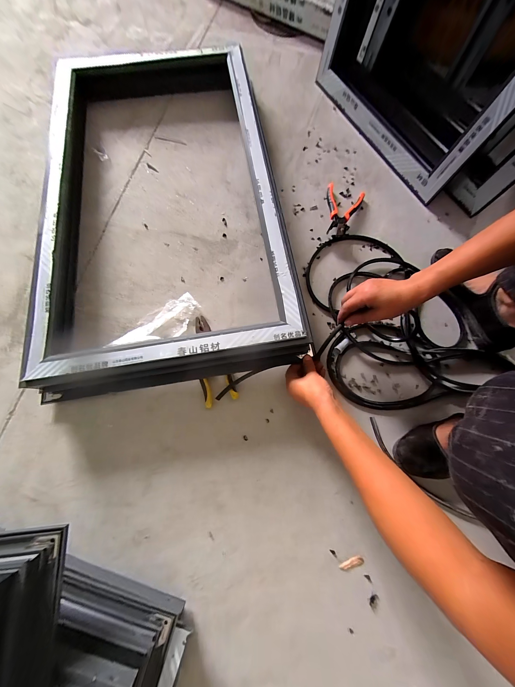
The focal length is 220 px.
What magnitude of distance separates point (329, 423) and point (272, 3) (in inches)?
54.07

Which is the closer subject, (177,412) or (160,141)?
(177,412)

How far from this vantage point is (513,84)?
386mm

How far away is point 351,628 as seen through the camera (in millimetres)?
376

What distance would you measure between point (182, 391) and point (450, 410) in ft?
1.819

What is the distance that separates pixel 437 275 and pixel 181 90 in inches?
35.62

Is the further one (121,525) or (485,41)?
(485,41)

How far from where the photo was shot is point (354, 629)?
37.6cm

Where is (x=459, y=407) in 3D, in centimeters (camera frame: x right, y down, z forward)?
(41.7, 13.3, 46.4)

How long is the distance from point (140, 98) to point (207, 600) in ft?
4.113

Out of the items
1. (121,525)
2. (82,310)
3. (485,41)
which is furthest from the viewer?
(485,41)

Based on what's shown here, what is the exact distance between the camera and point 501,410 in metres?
0.151

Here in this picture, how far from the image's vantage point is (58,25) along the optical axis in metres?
0.750

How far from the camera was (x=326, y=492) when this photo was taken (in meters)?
0.427

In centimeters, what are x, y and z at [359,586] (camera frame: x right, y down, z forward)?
(17.7, 42.3, 39.0)

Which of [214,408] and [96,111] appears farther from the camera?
[96,111]

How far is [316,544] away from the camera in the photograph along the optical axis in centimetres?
40.8

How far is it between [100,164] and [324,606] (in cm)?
108.6

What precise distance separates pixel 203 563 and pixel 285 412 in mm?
295

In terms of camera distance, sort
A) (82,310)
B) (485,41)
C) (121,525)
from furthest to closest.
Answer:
(485,41)
(82,310)
(121,525)

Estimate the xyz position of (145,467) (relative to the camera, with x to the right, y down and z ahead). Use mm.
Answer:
(-214, 238, 430)

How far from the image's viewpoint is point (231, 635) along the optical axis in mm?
369

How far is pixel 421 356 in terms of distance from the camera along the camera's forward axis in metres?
0.483
